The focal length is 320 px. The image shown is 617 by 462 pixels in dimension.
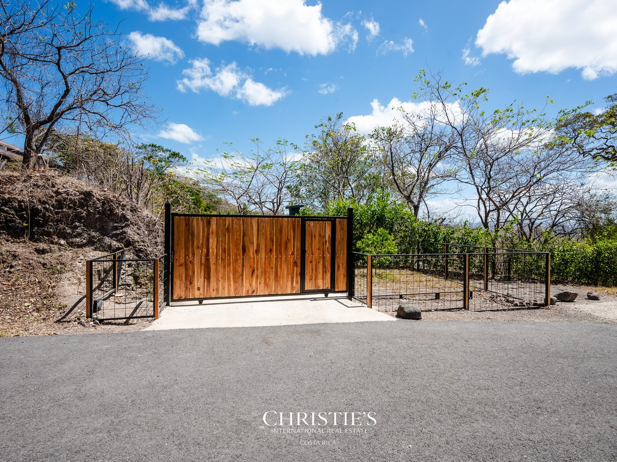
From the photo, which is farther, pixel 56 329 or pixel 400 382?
pixel 56 329

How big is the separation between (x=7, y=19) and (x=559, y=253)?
14681mm

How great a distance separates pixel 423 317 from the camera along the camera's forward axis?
17.5ft

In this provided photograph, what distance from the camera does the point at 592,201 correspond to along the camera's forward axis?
1066 centimetres

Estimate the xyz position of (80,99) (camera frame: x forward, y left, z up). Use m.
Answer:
(8.56, 5.85, 3.38)

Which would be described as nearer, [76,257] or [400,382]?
[400,382]

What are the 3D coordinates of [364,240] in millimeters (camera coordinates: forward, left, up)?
(9447, -1652, -282)

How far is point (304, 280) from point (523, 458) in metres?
4.81

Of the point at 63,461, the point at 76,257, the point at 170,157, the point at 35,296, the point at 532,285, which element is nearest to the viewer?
the point at 63,461

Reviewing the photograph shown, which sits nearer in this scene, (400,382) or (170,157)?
(400,382)

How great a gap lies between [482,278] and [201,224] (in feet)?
26.8

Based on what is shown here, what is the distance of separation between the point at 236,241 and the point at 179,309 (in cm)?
151

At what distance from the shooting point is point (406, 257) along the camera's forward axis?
10.1m

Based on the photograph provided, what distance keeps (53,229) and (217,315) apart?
14.4 feet

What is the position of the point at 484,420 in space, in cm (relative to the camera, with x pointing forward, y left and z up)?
(233, -129, -139)

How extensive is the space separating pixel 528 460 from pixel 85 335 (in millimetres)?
4787

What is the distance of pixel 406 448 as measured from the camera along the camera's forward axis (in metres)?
2.04

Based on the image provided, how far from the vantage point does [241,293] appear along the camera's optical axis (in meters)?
6.20

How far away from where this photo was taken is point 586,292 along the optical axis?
774cm

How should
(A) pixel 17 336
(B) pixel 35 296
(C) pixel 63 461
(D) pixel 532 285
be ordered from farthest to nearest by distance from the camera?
(D) pixel 532 285
(B) pixel 35 296
(A) pixel 17 336
(C) pixel 63 461

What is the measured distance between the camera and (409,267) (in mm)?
10382

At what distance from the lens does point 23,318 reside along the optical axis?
193 inches

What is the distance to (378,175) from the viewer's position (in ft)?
48.8
